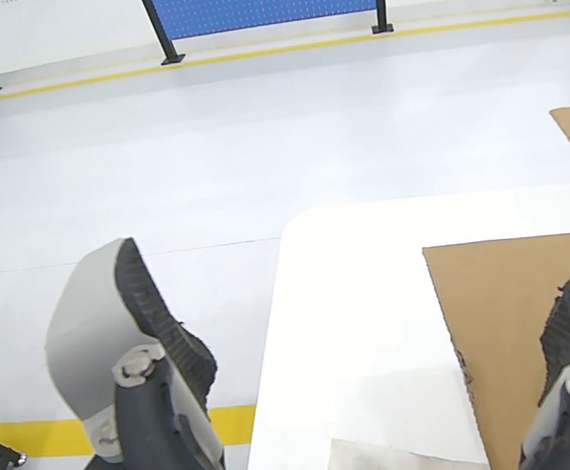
Input: How far back from the lens is the spot at column 299, row 200?
[1] 96 cm
[2] 157 cm
Output: 2
Input: How far back from the lens is the spot at column 355, row 81?
[1] 881 cm
[2] 220 cm
[3] 441 cm
Output: 2
Input: How far back from the lens is the spot at column 240, row 375?
[1] 110 cm
[2] 183 cm
Output: 1
Input: How far back from the lens is the spot at column 277, row 230?
[1] 70 cm
[2] 147 cm
Output: 2
Input: How far back from the lens is the spot at column 393, row 120?
[1] 185 cm
[2] 88 cm
Output: 1
Input: How far back from the lens is the spot at column 478, row 20?
[1] 144 cm
[2] 430 cm
[3] 742 cm
[4] 249 cm
Output: 4
Input: Can you tell if the spot at column 41, row 39 is more than 200 cm away from the camera?
[1] No
[2] Yes
Output: 2
Input: Could you tell me how far apart the spot at column 41, row 39 and the spot at column 277, row 230 really are?
[1] 55 cm
[2] 117 cm
[3] 528 cm
[4] 249 cm
Output: 4
